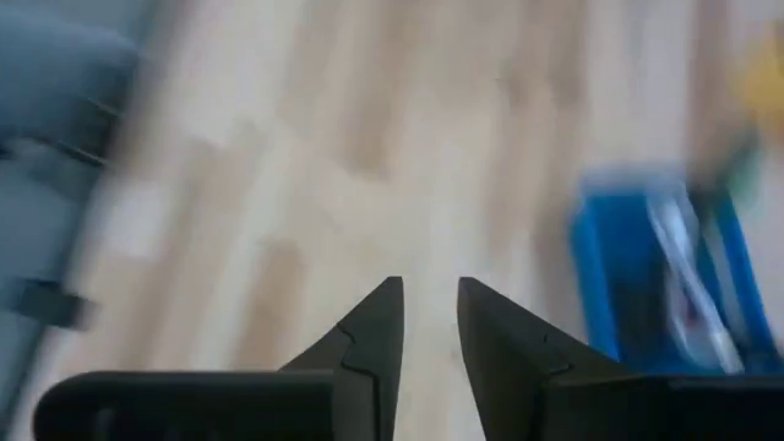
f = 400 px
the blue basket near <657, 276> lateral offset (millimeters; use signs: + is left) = -191
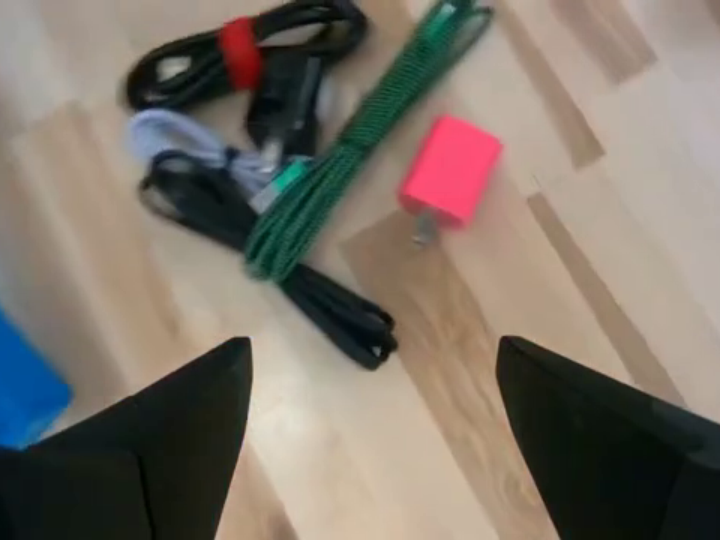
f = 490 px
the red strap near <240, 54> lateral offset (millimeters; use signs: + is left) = +55
